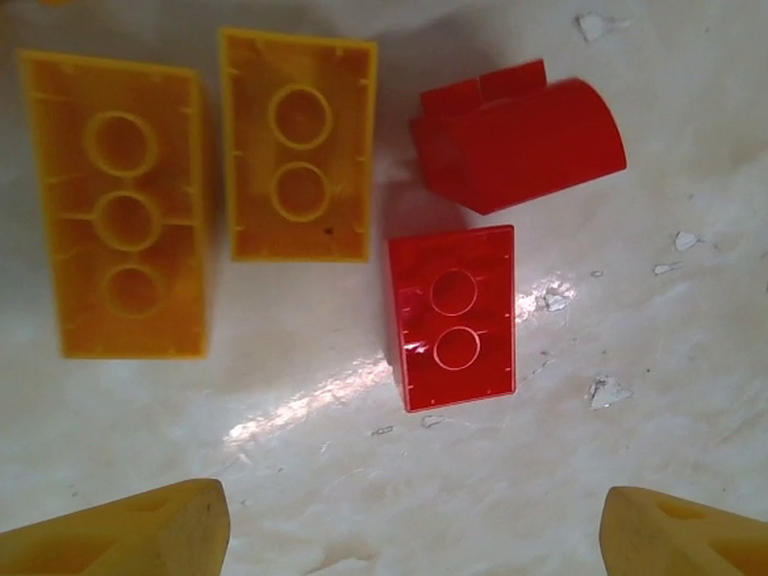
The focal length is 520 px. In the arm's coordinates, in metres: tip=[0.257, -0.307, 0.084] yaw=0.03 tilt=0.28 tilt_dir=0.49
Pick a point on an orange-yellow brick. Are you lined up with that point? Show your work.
Orange-yellow brick: pixel (299, 95)
Going straight down, the gripper lands at: (359, 360)
Gap right in the image ≈ -0.014 m
Gap up in the image ≈ 0.072 m
Image right, in the arm's axes = (cos(yaw), sin(yaw)) = (cos(0.03), sin(0.03)) = (1.000, 0.030)
Image up, in the arm's axes = (-sin(yaw), cos(yaw)) = (-0.030, 1.000)
Move = gap right × image right + gap up × image up = -0.014 × (1.000, 0.030) + 0.072 × (-0.030, 1.000) = (-0.016, 0.072) m
Target = tip + move = (0.257, -0.307) + (-0.016, 0.072) = (0.241, -0.235) m
Length of the move = √((-0.016)² + 0.072²) = 0.074 m
Lined up (within 0.02 m)? 0.074 ≥ 0.02, so no
